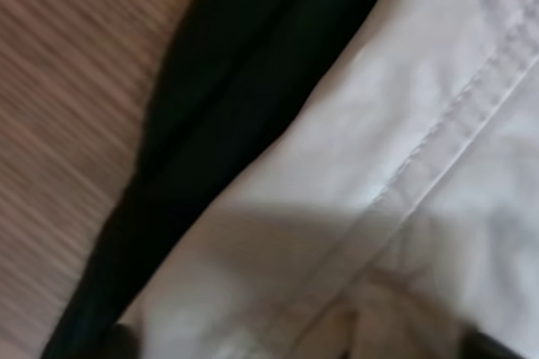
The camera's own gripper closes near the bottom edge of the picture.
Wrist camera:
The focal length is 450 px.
is the fabric at 427,229 more right than the gripper fingers
Answer in JSON.
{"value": true}

how far ahead of the gripper tips is the fabric at 427,229 along its axis
I need it in centimetres. Answer in JSON.
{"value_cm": 1.4}

Would the jaws have to travel up or down in the wrist-cam image to be aimed directly at the fabric at 427,229? Answer in JSON.
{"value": "up"}

